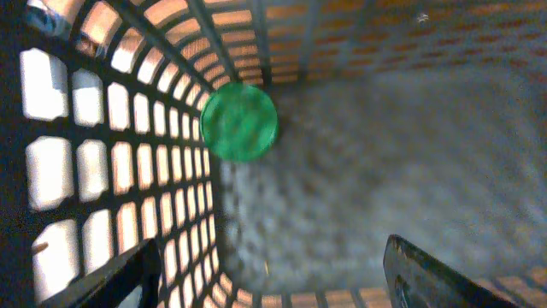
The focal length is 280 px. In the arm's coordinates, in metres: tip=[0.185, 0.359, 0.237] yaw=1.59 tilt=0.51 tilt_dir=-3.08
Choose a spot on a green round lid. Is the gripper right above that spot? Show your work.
Green round lid: at (238, 123)
Where the gripper would land: (277, 193)
Error right in the picture ~ -0.033 m
Error up in the picture ~ 0.067 m
Picture right, in the arm's axes = (cos(yaw), sin(yaw)) = (cos(1.59), sin(1.59)) = (-0.019, 1.000)
Picture up, in the arm's axes = (-sin(yaw), cos(yaw)) = (-1.000, -0.019)
Move = error right * picture right + error up * picture up = -0.033 * (-0.019, 1.000) + 0.067 * (-1.000, -0.019) = (-0.066, -0.034) m
New position = tip + move = (0.185, 0.359) + (-0.066, -0.034) = (0.119, 0.325) m
Distance to move = sqrt((-0.066)**2 + (-0.034)**2) = 0.074 m
Lined up (within 0.02 m)? 0.074 >= 0.02, so no
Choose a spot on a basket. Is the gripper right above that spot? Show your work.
Basket: at (118, 182)
Where the gripper would land: (277, 193)
Error right in the picture ~ -0.088 m
Error up in the picture ~ 0.021 m
Picture right, in the arm's axes = (cos(yaw), sin(yaw)) = (cos(1.59), sin(1.59)) = (-0.019, 1.000)
Picture up, in the arm's axes = (-sin(yaw), cos(yaw)) = (-1.000, -0.019)
Move = error right * picture right + error up * picture up = -0.088 * (-0.019, 1.000) + 0.021 * (-1.000, -0.019) = (-0.019, -0.088) m
New position = tip + move = (0.185, 0.359) + (-0.019, -0.088) = (0.166, 0.271) m
Distance to move = sqrt((-0.019)**2 + (-0.088)**2) = 0.090 m
Lined up (within 0.02 m)? 0.090 >= 0.02, so no
